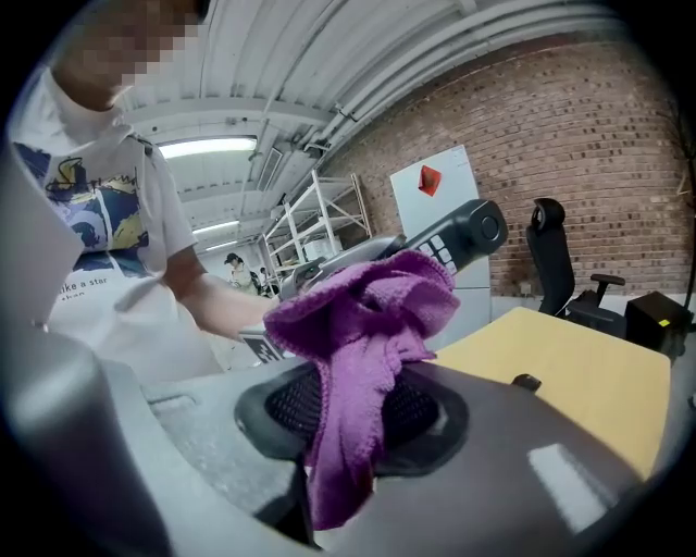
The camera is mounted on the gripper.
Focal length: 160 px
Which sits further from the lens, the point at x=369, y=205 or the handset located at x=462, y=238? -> point at x=369, y=205
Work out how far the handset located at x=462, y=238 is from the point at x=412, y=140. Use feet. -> 5.8
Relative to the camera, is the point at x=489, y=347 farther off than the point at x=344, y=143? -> No
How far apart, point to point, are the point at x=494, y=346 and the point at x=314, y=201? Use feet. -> 7.5
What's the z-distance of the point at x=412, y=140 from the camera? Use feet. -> 4.2
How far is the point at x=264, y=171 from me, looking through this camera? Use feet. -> 6.9
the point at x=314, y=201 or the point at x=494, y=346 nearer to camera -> point at x=494, y=346
